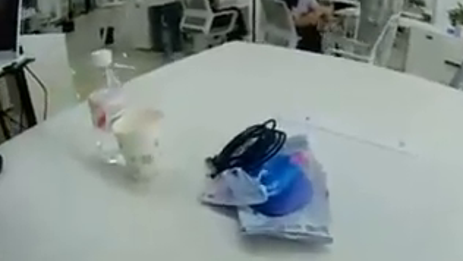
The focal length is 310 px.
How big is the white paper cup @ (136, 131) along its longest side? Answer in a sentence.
The actual length of the white paper cup @ (136, 131) is close to 94 millimeters.
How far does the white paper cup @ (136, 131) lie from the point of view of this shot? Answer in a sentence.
The estimated depth of the white paper cup @ (136, 131) from the camera is 394 millimeters.
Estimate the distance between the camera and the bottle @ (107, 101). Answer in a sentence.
Seen from the camera, the bottle @ (107, 101) lies at a depth of 425 millimeters.
